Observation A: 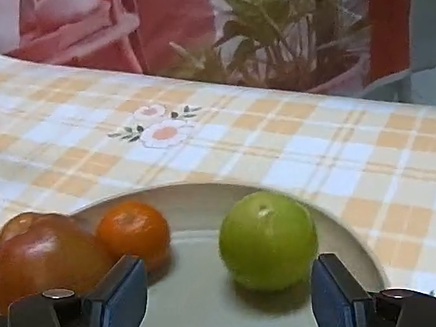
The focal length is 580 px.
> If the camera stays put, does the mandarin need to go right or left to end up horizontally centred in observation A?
right
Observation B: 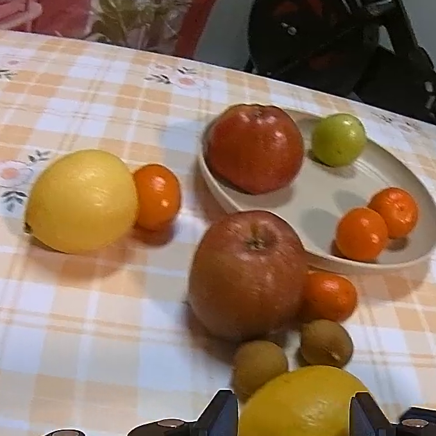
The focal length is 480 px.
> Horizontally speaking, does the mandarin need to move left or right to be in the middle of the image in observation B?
left
